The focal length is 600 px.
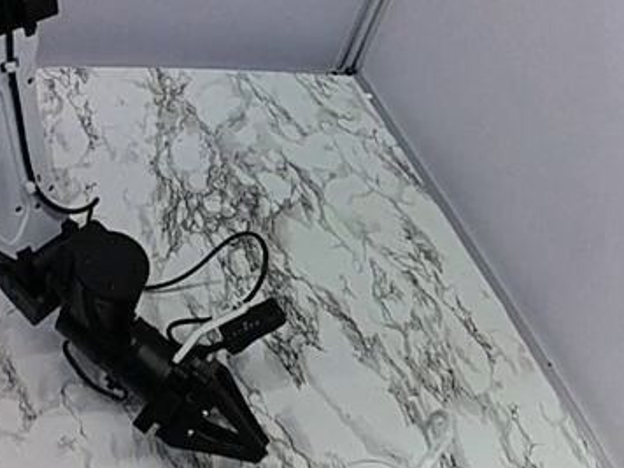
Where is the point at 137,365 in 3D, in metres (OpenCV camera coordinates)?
(-0.140, 0.104, 0.463)

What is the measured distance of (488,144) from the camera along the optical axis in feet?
2.681

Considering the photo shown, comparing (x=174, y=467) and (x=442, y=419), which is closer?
(x=174, y=467)

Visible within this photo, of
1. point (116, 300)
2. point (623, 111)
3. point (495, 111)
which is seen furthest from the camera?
point (495, 111)

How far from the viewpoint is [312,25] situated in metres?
1.023

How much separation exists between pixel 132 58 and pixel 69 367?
0.578 m

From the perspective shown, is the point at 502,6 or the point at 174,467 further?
the point at 502,6

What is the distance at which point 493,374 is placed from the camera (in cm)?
68.8

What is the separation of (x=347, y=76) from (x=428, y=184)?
0.923 feet

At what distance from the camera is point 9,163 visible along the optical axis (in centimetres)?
40.5

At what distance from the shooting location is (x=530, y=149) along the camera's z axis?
2.462ft

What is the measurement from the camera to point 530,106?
2.433ft

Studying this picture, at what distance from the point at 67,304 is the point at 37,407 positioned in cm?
11.5

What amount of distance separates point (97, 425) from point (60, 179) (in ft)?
1.016

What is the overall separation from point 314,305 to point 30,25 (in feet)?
1.406

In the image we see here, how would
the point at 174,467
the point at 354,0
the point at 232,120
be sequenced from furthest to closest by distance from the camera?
the point at 354,0 > the point at 232,120 > the point at 174,467

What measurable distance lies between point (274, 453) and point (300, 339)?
138 millimetres

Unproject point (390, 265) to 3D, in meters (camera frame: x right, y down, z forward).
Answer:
(0.098, 0.040, 0.761)

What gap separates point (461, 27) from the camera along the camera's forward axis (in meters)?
0.844

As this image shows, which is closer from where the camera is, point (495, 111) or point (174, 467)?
point (174, 467)

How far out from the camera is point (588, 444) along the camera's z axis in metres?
0.655

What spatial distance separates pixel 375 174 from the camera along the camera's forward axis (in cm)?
88.0

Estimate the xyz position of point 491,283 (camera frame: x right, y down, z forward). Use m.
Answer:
(0.245, 0.068, 0.800)
